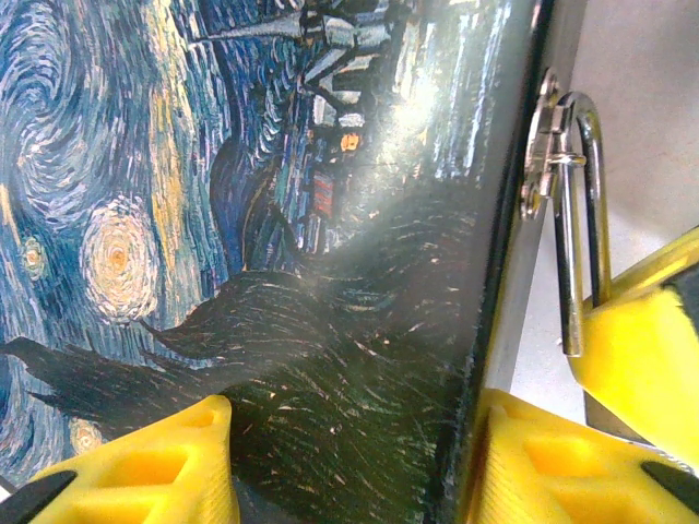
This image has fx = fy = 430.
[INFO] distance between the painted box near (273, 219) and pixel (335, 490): 0.053 m.
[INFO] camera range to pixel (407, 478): 0.074 m.
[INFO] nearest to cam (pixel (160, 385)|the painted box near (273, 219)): The painted box near (273, 219).
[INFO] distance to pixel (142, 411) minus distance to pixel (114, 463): 0.036 m.
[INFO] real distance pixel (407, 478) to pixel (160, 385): 0.060 m.
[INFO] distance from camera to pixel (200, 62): 0.080 m.
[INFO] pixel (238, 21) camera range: 0.074 m.
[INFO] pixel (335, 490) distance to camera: 0.081 m.
